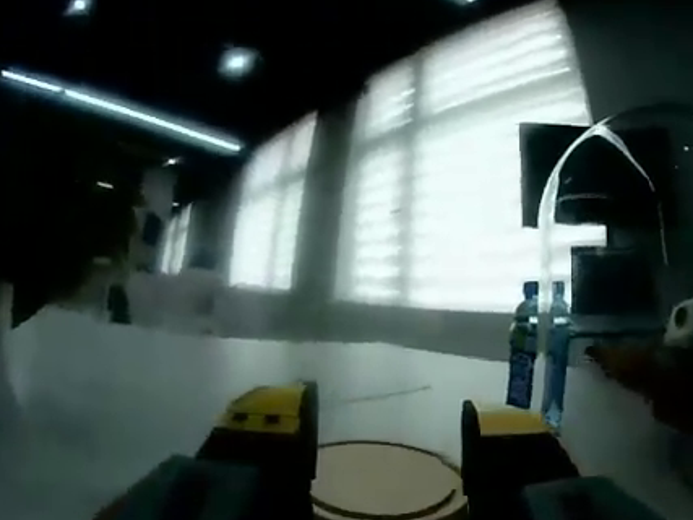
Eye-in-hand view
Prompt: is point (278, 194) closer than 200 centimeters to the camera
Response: no

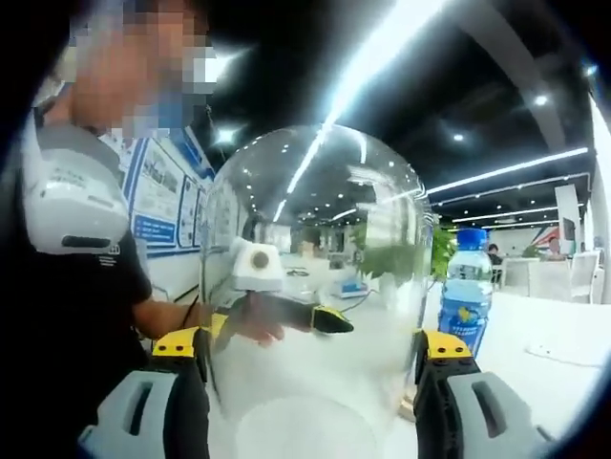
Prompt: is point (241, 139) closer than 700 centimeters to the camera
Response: yes

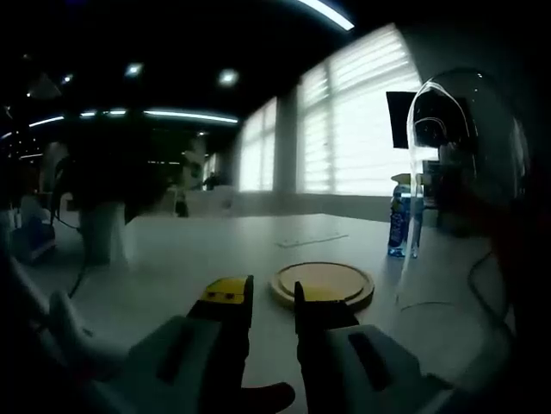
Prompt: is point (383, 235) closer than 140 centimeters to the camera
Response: yes

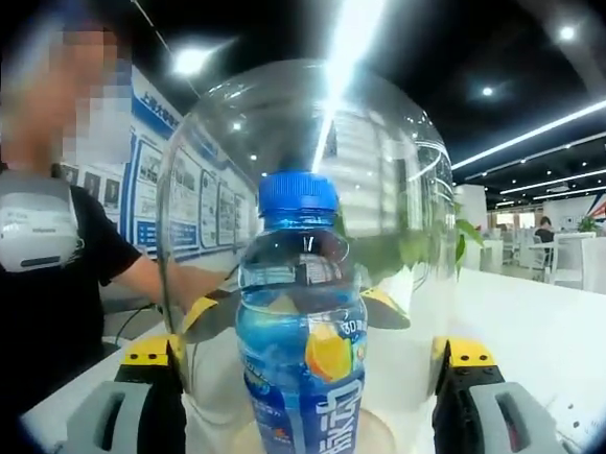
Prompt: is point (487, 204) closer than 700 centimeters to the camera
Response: yes

